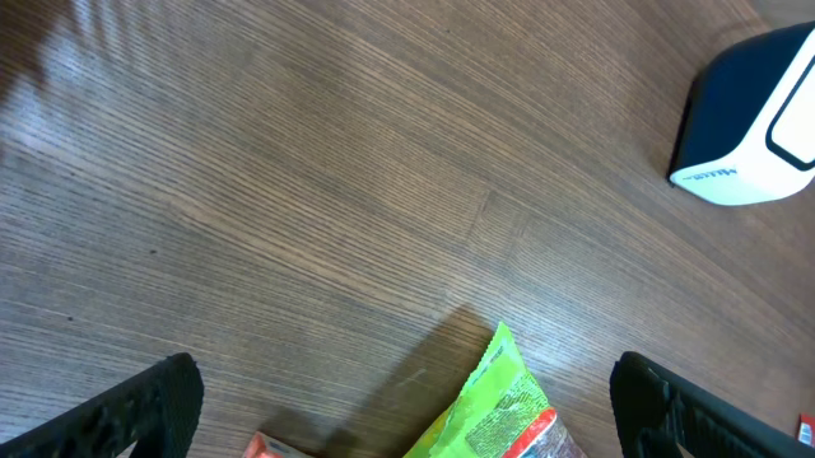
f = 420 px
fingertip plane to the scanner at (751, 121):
0.220 m
